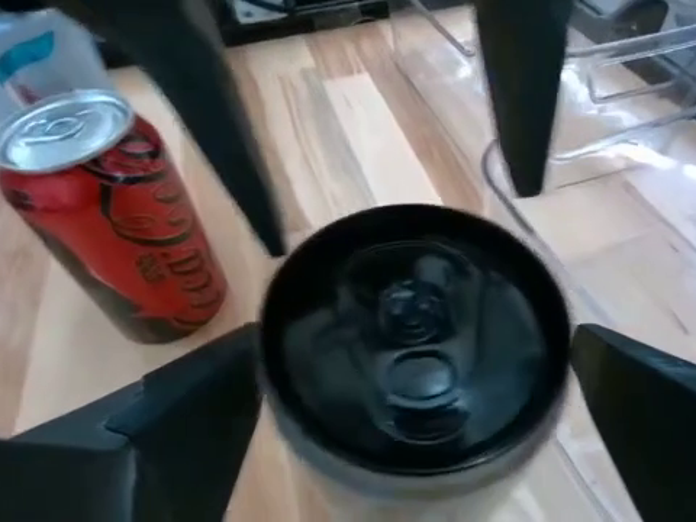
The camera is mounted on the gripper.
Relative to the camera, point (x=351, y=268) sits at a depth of 3.8 inches.
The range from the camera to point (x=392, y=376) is 3.5 inches.
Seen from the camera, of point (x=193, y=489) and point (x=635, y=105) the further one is point (x=635, y=105).
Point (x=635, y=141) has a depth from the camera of 13.6 inches.
